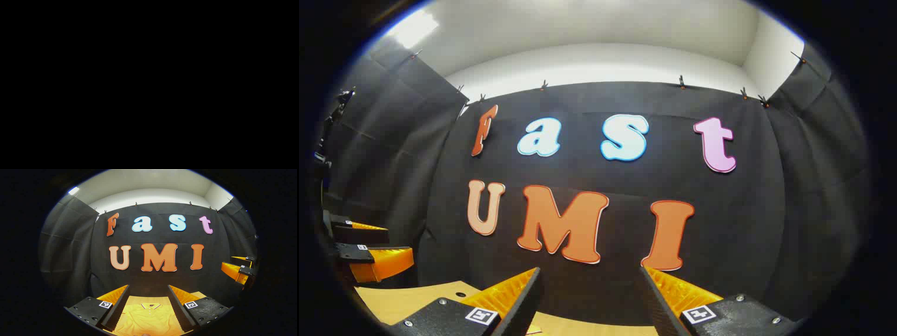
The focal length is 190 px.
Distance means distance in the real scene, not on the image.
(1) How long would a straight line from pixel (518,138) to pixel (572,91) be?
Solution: Close to 415mm.
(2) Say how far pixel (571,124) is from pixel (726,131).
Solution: Around 739mm.
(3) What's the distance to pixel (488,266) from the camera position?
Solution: 665mm or so.
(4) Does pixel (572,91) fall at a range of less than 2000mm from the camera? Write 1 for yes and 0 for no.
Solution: 1
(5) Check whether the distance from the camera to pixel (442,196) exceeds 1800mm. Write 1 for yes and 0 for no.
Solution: 0
